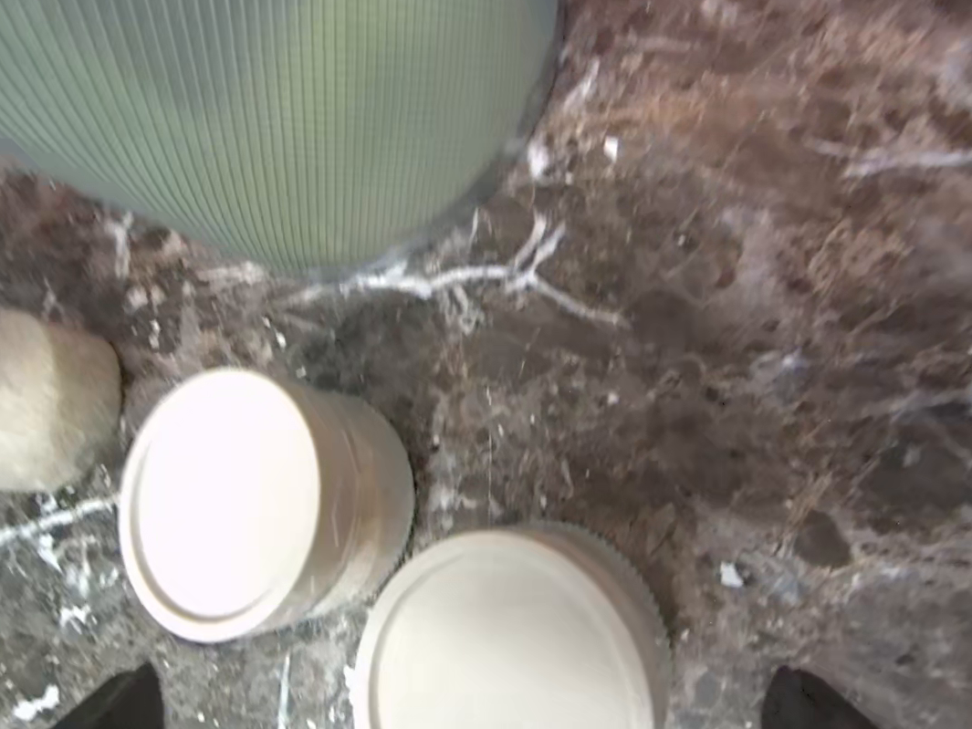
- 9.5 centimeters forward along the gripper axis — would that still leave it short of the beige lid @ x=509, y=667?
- Nope
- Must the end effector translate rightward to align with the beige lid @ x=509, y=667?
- Yep
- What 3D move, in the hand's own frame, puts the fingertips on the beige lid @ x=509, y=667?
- 1.2 centimeters to the right, 4.6 centimeters down, 4.1 centimeters forward
